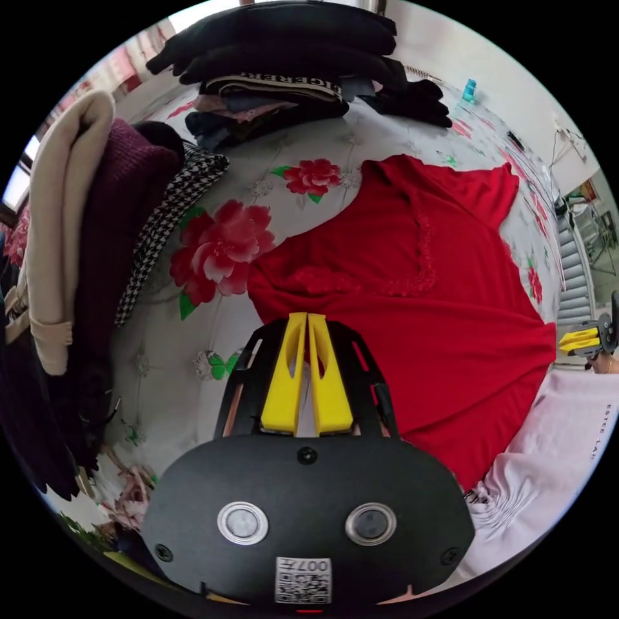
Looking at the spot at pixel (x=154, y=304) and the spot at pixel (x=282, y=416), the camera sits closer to the spot at pixel (x=282, y=416).
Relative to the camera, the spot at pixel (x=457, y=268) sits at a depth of 16.8 centimetres.
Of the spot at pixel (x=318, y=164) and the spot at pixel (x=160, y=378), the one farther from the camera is the spot at pixel (x=318, y=164).
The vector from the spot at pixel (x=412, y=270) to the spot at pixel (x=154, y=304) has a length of 30.3 centimetres.
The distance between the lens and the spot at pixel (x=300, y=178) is 19.2 centimetres.
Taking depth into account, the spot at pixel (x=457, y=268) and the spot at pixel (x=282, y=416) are 23.1 centimetres apart.
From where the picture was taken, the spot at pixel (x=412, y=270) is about 17.0 centimetres away.
